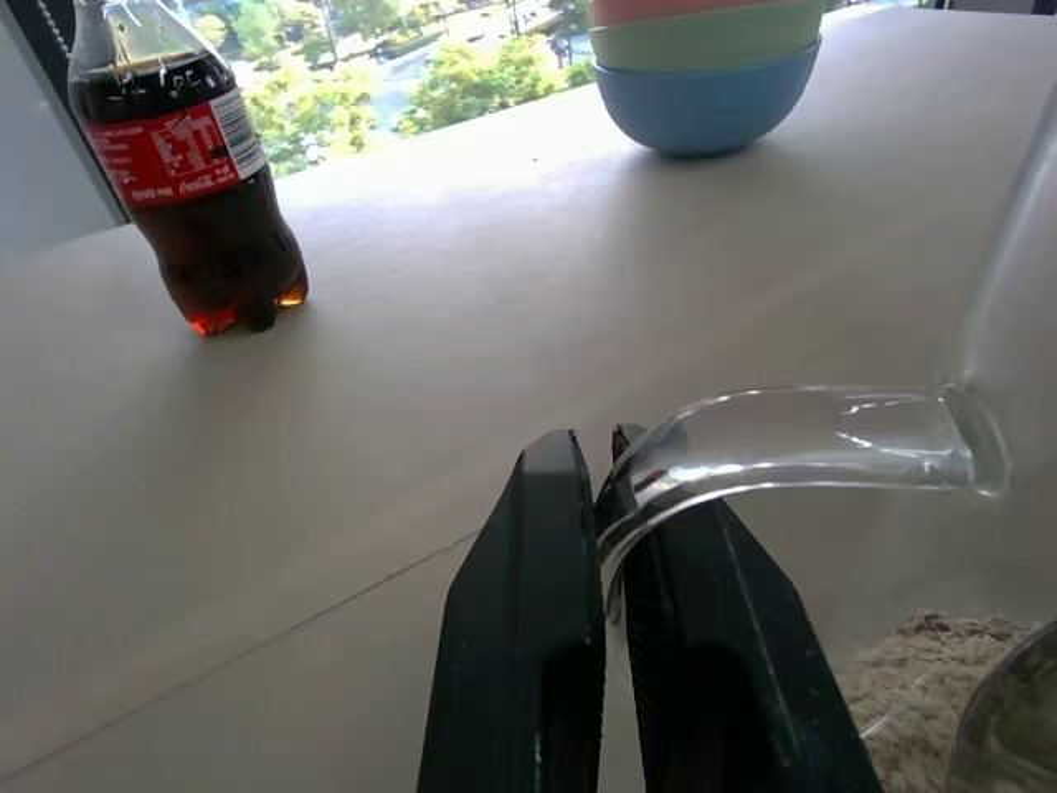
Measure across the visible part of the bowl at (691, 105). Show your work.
True span ≈ 11.3 cm
Edge pixels: (610, 115), (802, 92)
Span in the image = √((802 - 610)² + (115 - 92)²) = 193 px
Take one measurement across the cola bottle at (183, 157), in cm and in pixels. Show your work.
True span ≈ 5.7 cm
Edge pixels: (117, 191), (251, 124)
Span in the image = √((251 - 117)² + (191 - 124)²) = 150 px
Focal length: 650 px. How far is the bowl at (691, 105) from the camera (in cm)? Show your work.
Distance from the camera = focal length × true span / span in the image = 650 × 11.3 / 193 = 38.1 cm
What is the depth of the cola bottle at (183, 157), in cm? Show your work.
Distance from the camera = focal length × true span / span in the image = 650 × 5.7 / 150 = 24.7 cm
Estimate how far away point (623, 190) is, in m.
0.369
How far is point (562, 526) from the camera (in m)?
0.071
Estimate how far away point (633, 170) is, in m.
0.392
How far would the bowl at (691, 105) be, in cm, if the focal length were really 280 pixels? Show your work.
Distance from the camera = focal length × true span / span in the image = 280 × 11.3 / 193 = 16.4 cm
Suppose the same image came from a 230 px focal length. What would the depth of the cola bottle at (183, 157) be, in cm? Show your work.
Distance from the camera = focal length × true span / span in the image = 230 × 5.7 / 150 = 8.7 cm
